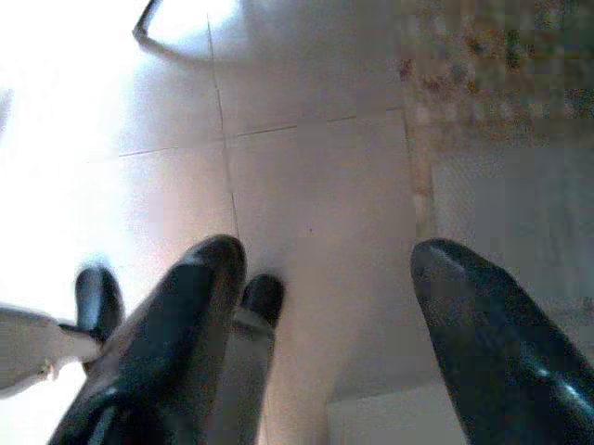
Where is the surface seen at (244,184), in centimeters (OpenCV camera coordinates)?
(-9.7, -6.2, 67.8)

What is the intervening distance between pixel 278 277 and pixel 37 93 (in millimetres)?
566

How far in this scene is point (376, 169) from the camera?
2.244ft

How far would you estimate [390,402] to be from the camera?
2.159 ft

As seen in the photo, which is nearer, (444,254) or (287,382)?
(444,254)

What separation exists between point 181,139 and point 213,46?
18.5 cm

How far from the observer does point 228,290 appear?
0.279 feet

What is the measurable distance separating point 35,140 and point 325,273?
58.7 centimetres

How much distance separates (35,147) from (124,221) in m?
0.219

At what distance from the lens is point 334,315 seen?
0.666 metres

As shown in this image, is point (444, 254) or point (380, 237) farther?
point (380, 237)

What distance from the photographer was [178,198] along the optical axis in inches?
26.59

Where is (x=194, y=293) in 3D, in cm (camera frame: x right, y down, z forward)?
(-2.0, 1.4, 7.0)

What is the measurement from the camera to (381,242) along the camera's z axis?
674mm

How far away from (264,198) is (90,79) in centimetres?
39.6

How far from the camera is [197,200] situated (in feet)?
2.215

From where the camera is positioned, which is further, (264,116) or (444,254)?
(264,116)

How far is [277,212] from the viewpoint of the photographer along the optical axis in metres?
0.675

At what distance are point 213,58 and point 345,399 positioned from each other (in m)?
0.664

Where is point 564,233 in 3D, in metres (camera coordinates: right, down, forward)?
(0.489, 0.027, 0.684)

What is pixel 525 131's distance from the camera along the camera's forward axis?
2.277ft
